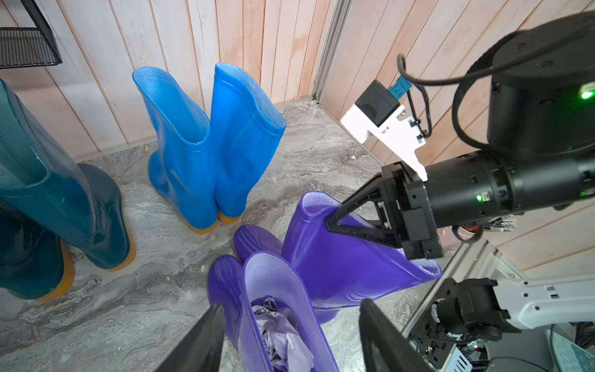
**Question:** Give me the depth of pixel (x=189, y=304). In inches, please. Format: JSON
**Answer:** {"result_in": 15.0}

**Question:** What's the camera depth reading for pixel (x=134, y=165)? In inches, please. Format: JSON
**Answer:** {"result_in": 20.2}

**Question:** I'm trying to figure out how much farther back pixel (x=312, y=41) is than pixel (x=146, y=253). Any idea? In inches, please. Format: JSON
**Answer:** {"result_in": 11.9}

**Question:** Verify: pixel (x=376, y=127) has smaller depth from the camera than pixel (x=526, y=82). Format: JSON
**Answer:** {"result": false}

**Question:** Can you tell how far pixel (x=500, y=179) is from the camera? In inches, please. Format: JSON
**Answer:** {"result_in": 6.5}

**Question:** Now find how far pixel (x=189, y=304) is from pixel (x=146, y=253). In inches, please. Format: JSON
**Answer:** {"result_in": 5.2}

